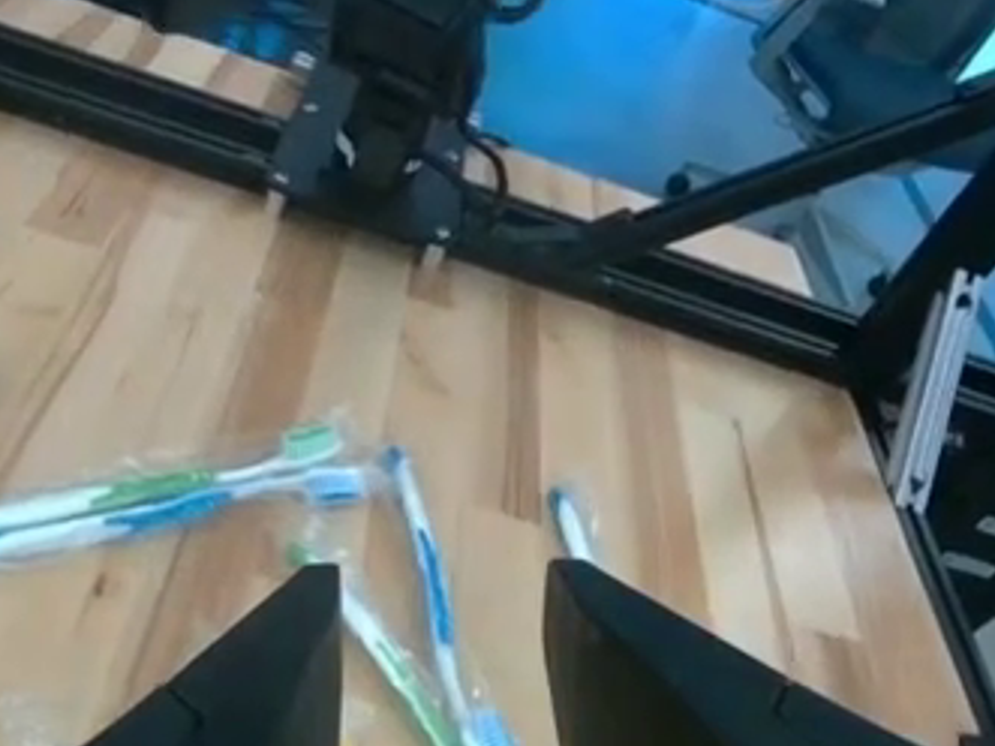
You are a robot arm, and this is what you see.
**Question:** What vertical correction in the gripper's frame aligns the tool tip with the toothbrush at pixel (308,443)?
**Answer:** 4.6 inches down

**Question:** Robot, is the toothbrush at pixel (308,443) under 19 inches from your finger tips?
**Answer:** yep

